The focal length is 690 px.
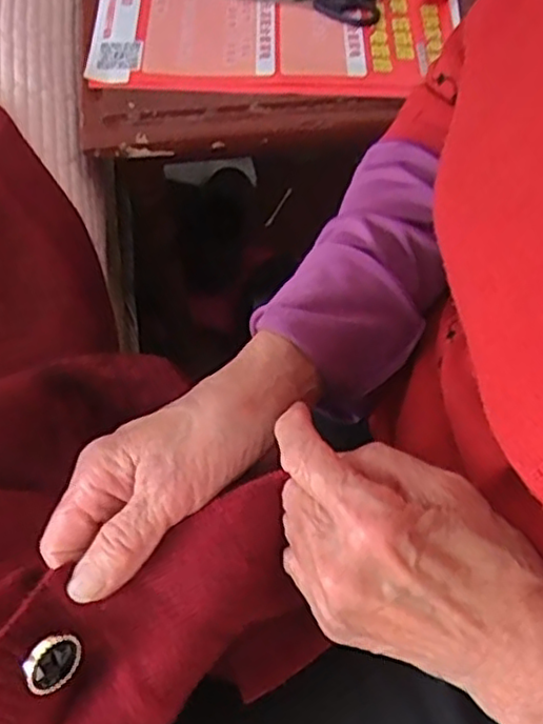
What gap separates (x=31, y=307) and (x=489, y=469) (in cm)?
30.5

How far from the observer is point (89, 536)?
28.9 centimetres

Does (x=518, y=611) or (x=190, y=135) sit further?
(x=190, y=135)

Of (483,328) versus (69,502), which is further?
(69,502)

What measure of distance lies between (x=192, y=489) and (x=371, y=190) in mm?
177

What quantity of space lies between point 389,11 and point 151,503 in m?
0.479

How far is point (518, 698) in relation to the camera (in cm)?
23.9

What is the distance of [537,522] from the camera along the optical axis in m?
0.254

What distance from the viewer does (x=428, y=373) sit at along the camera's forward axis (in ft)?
1.078

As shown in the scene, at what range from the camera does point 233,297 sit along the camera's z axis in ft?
3.011

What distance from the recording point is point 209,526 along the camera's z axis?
283mm

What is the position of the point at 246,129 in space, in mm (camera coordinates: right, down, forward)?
(-18, -171, 519)

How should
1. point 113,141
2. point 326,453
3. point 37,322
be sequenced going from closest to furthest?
point 326,453 → point 37,322 → point 113,141

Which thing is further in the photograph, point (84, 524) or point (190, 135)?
point (190, 135)

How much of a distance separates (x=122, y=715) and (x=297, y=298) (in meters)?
0.189

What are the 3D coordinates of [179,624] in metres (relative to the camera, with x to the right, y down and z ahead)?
(-0.038, 0.107, 0.280)

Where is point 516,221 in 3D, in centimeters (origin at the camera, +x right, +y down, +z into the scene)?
(8.5, -4.9, 24.4)

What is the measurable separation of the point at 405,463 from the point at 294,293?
100mm

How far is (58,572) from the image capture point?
11.08 inches

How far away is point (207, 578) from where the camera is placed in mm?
282

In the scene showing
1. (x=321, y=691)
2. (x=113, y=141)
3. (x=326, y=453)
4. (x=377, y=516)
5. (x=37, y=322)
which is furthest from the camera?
(x=113, y=141)

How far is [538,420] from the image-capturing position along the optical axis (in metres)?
0.225

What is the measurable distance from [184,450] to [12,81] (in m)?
0.400
